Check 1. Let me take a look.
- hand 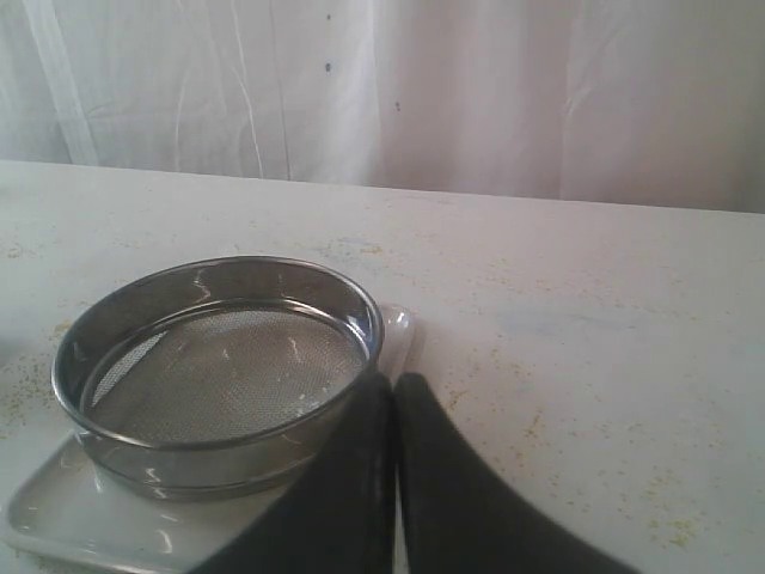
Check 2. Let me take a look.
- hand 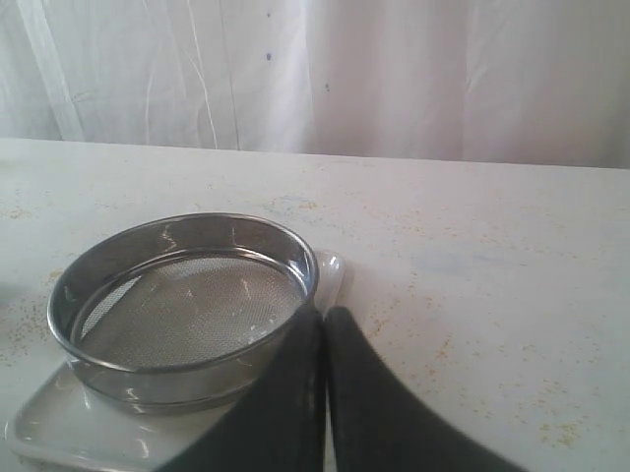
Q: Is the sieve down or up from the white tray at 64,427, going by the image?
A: Up.
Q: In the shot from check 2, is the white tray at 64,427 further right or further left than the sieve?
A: Left.
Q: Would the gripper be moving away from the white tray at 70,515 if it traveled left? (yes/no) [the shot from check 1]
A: No.
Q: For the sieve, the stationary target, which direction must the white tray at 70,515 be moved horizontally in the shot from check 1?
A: Right.
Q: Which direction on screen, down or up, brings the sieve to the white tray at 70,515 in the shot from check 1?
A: Down.
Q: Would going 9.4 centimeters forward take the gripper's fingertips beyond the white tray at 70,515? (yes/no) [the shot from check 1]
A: No.
